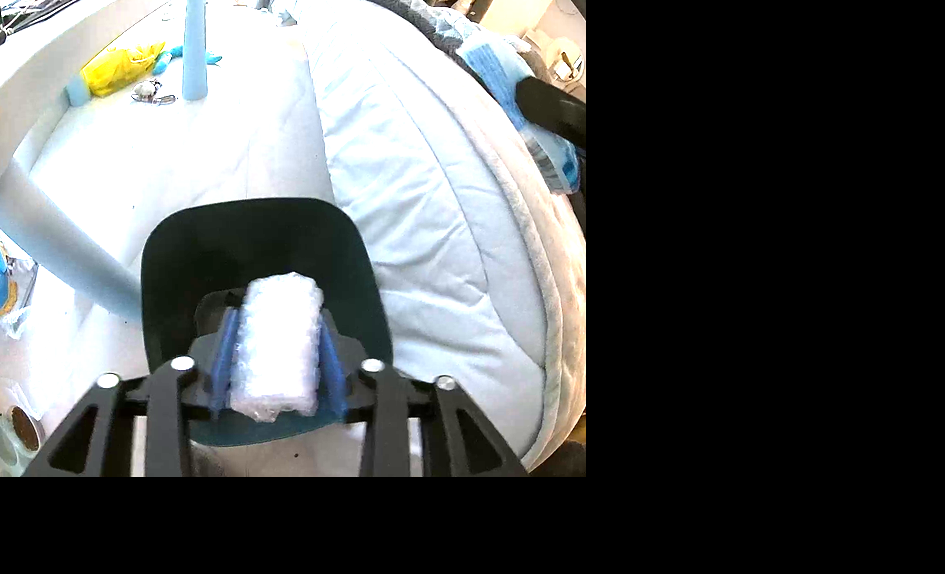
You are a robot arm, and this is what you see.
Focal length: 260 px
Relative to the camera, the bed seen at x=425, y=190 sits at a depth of 21.6 cm.
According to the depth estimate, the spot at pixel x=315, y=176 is 65.0 cm from the camera.
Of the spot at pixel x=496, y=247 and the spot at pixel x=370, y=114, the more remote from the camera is the spot at pixel x=370, y=114.
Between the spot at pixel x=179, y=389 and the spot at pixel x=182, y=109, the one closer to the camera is the spot at pixel x=179, y=389.
